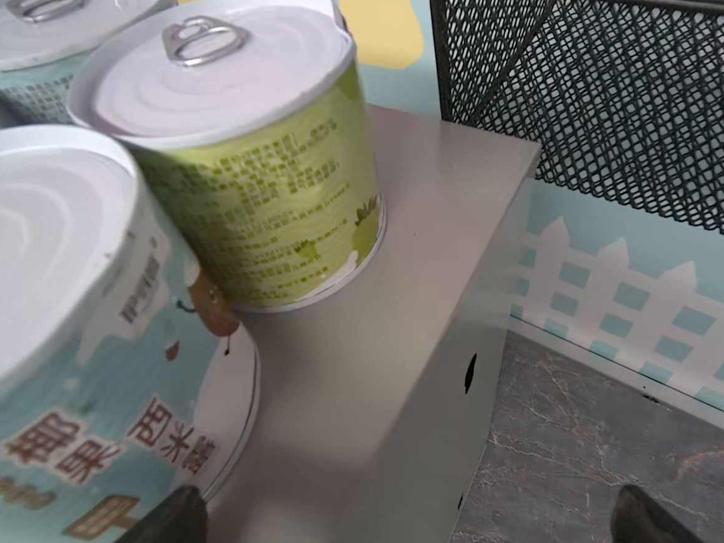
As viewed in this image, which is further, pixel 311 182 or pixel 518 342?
pixel 518 342

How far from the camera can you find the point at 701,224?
0.519 feet

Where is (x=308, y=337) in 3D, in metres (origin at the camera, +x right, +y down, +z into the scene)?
(-0.016, 0.019, 0.132)

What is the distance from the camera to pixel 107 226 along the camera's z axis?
80mm

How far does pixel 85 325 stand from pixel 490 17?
0.156m

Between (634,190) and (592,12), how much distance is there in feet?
0.238

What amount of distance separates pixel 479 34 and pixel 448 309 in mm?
104

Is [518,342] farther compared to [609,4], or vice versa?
[518,342]

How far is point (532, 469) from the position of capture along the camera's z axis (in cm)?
41.1

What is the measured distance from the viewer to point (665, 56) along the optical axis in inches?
4.97

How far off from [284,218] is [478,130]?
0.361 feet

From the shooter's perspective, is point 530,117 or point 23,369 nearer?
point 23,369

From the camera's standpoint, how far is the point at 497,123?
184 millimetres

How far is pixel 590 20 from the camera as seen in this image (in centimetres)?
13.2

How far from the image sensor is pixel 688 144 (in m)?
0.143

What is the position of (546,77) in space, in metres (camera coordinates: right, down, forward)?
(0.073, -0.071, 0.157)

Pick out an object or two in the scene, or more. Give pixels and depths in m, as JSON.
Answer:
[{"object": "yellow-green can", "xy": [261, 181], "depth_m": 0.106}]

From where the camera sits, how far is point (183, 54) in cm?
12.3
